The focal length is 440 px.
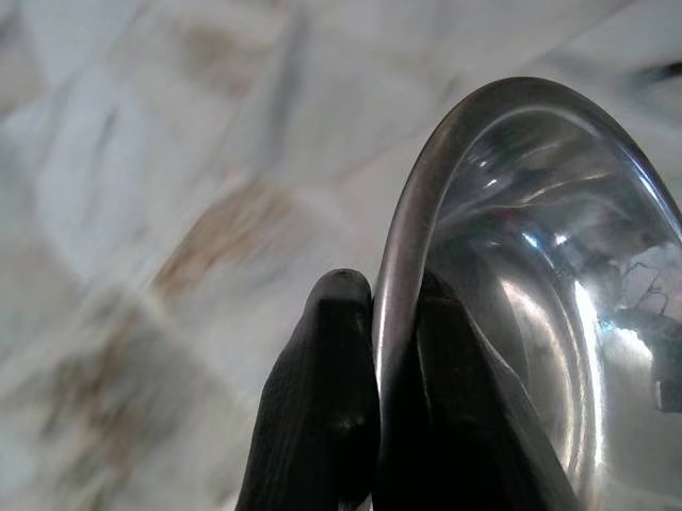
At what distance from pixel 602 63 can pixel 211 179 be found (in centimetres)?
78.2

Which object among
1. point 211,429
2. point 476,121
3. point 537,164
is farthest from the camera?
point 211,429

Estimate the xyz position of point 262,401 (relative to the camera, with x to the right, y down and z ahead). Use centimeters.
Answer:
(-1.2, 2.1, 6.3)

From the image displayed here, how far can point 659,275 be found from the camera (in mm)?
164

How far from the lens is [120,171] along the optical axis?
850mm

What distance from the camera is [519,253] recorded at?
0.545ft

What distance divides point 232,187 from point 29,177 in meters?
0.439

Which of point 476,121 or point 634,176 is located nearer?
point 476,121

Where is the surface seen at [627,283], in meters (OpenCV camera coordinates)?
(0.110, 0.010, 0.168)

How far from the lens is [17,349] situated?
0.821 m

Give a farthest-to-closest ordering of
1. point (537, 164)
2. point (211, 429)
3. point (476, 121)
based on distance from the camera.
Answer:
point (211, 429) > point (537, 164) > point (476, 121)

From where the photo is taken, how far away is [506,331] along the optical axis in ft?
0.531

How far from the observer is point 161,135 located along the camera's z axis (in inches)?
33.57

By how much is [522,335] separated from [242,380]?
0.678 meters

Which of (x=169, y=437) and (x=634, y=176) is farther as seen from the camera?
(x=169, y=437)

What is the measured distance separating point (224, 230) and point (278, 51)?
14.87 inches

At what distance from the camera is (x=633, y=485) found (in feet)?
0.509

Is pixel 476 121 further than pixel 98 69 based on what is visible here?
No

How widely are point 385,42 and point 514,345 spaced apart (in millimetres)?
817

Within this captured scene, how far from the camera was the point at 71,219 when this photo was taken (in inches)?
33.33

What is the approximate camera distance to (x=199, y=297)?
31.19 inches

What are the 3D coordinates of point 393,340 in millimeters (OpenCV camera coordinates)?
(7, 13, 68)

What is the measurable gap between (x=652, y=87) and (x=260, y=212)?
77.7 cm
